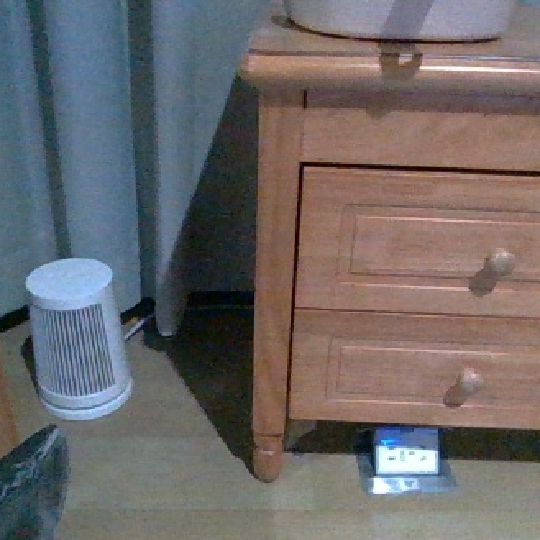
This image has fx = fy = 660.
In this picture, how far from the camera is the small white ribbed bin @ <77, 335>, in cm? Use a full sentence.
In camera coordinates, the small white ribbed bin @ <77, 335> has a depth of 83.2 centimetres.
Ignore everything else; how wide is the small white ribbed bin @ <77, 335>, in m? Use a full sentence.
The estimated width of the small white ribbed bin @ <77, 335> is 0.116 metres.
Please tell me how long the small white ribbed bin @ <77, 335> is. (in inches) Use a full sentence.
The longest measurement of the small white ribbed bin @ <77, 335> is around 8.7 inches.
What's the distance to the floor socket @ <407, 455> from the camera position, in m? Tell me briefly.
The floor socket @ <407, 455> sits 0.788 metres from the camera.
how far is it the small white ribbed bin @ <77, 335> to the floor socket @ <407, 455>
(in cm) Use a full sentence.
The 3D distance between the small white ribbed bin @ <77, 335> and the floor socket @ <407, 455> comes to 43.6 centimetres.
